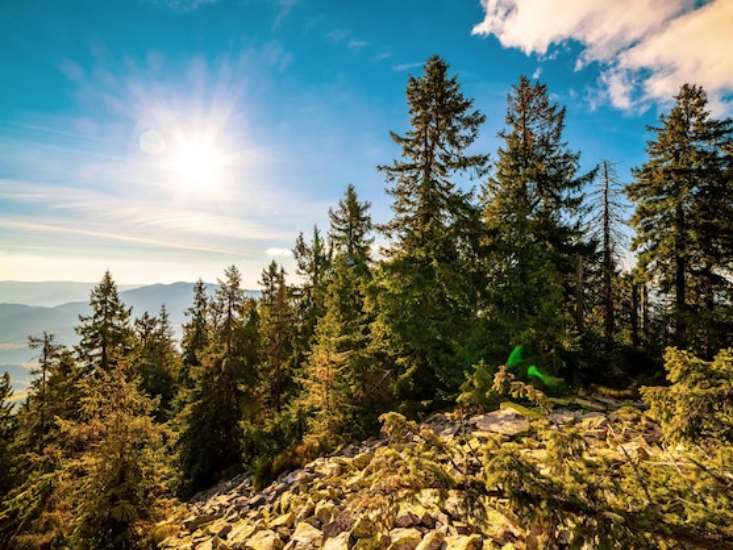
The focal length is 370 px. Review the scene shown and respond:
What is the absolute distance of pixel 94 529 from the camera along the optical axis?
1072cm

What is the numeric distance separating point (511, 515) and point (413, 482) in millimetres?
3862

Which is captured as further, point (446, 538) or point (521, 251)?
point (521, 251)

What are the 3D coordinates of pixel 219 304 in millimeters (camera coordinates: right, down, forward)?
(-11232, 2271, 28634)

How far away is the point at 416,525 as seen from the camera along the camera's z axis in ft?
23.4

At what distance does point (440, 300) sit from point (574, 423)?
21.8 feet

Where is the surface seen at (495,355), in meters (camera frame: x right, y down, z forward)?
(4.96, 3.12, 14.34)

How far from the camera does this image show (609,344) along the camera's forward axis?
58.0ft

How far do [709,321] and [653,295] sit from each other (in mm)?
9901

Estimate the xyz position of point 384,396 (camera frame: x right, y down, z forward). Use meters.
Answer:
(0.73, 4.80, 14.73)

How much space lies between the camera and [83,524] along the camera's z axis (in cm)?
1064

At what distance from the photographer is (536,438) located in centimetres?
918

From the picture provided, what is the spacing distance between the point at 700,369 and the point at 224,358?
962 inches

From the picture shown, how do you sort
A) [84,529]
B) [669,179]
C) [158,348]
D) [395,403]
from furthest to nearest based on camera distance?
[158,348] → [669,179] → [395,403] → [84,529]

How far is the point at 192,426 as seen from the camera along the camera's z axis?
24.3m

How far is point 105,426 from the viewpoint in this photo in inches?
453

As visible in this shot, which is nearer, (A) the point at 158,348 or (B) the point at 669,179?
(B) the point at 669,179

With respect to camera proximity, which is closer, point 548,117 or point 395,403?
point 395,403

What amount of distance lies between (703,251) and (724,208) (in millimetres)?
2101

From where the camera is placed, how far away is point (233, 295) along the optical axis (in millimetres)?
27088

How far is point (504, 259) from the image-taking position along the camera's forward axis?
49.7ft

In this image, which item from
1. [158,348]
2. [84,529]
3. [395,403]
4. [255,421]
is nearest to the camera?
[84,529]

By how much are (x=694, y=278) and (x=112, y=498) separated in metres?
25.6
